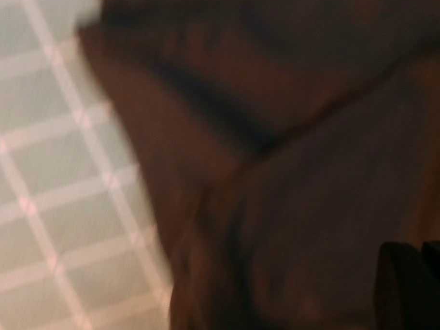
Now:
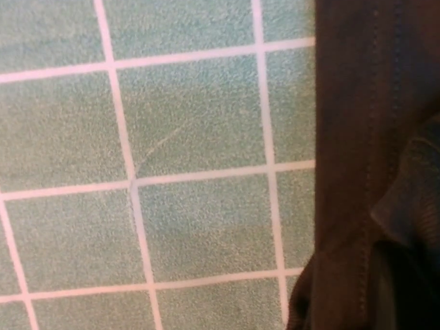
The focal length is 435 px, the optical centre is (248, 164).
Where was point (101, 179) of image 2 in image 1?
[34, 261]
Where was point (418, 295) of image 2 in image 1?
on the gripper
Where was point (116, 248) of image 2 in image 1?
[52, 302]
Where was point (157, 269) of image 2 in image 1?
[81, 309]
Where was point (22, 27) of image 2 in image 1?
out of view
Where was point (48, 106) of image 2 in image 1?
out of view
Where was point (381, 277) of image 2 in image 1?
on the gripper
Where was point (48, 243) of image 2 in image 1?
[9, 309]
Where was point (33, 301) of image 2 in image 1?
out of view
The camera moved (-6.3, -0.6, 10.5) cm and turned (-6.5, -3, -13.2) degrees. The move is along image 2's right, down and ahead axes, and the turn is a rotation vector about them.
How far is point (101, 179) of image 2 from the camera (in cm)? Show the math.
Match in image 1: (34, 261)
Lens distortion: small
With the camera's turn undone = (34, 261) rotated by (6.5, 3, 13.2) degrees = (54, 162)
Shift in x = 54 − 101 = -47 px
Pixels from centre = 54 − 248 = -194 px
Depth = (focal length × move right − pixels from centre × move ahead) / shift = (435 × (-6.3) − (-194) × 10.5) / (-47) = (-2740.5 − (-2037)) / (-47) = -703.5 / (-47) = 15.0 cm
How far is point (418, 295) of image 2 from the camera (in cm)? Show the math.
Match in image 1: it moves with the camera, so can't triangulate
Depth by eye ≈ 9.1 cm
